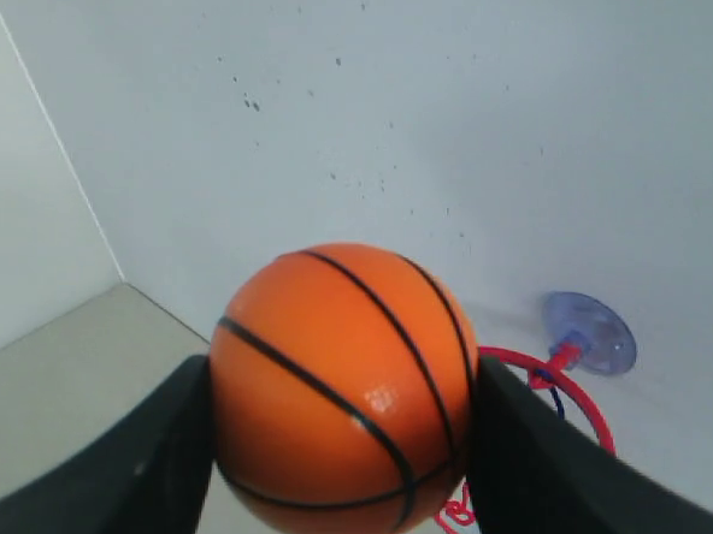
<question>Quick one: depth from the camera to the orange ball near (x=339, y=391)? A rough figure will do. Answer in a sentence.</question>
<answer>The distance between the lens and the orange ball near (x=339, y=391) is 10 cm.</answer>
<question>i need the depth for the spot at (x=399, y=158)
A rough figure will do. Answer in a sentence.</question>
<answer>The spot at (x=399, y=158) lies at roughly 29 cm from the camera.</answer>
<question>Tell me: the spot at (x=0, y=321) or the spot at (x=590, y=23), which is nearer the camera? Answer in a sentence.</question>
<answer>From the camera's viewpoint, the closer of the spot at (x=0, y=321) and the spot at (x=590, y=23) is the spot at (x=590, y=23).</answer>
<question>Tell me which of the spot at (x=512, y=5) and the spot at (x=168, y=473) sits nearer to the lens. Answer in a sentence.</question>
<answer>When the spot at (x=512, y=5) and the spot at (x=168, y=473) are compared by distance to the camera, the closer is the spot at (x=168, y=473).</answer>
